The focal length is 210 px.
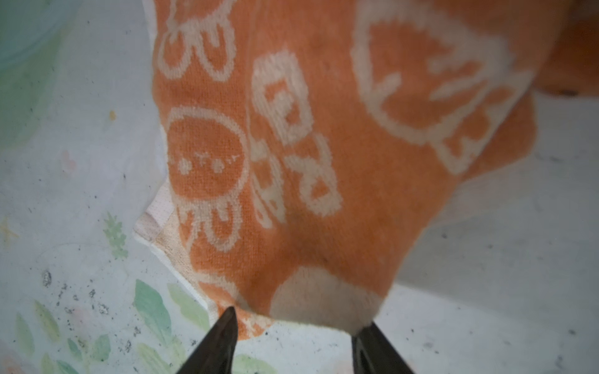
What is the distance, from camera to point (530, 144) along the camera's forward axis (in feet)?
0.281

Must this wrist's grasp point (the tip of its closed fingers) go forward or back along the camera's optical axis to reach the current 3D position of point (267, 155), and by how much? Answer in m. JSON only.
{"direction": "back", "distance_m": 0.019}

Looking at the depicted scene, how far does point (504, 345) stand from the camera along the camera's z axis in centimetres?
10.3

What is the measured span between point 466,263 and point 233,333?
11.1 centimetres

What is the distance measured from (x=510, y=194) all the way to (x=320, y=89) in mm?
96

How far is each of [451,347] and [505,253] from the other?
5.3 centimetres

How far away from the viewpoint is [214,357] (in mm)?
66

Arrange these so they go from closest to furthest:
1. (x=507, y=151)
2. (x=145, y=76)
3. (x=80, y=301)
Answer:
(x=507, y=151)
(x=145, y=76)
(x=80, y=301)

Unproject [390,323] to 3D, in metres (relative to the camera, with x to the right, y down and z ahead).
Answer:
(0.054, 0.065, 0.116)

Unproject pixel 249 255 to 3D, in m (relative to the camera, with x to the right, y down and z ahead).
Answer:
(-0.020, 0.024, 0.094)

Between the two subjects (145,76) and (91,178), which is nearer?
(145,76)

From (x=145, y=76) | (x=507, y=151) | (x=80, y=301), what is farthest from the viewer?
(x=80, y=301)

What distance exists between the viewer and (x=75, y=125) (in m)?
0.154

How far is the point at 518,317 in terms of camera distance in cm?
9.9

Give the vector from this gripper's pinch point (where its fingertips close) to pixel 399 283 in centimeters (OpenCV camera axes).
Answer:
(5.7, -0.8, 1.7)

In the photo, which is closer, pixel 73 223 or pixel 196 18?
pixel 196 18

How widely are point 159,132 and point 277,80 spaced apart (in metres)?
0.106

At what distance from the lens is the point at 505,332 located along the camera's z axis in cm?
10.1

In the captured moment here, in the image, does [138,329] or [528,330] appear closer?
[528,330]

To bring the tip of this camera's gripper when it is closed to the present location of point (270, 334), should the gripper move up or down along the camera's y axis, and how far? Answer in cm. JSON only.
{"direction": "down", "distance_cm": 3.4}

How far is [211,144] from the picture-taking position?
97 millimetres

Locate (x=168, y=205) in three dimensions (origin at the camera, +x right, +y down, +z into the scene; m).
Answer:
(-0.085, 0.005, 0.142)

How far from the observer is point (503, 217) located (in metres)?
0.094

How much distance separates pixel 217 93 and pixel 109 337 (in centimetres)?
22.2

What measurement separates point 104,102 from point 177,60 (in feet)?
0.295

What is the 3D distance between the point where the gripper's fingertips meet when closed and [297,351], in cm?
5.8

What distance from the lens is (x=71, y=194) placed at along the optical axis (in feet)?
0.548
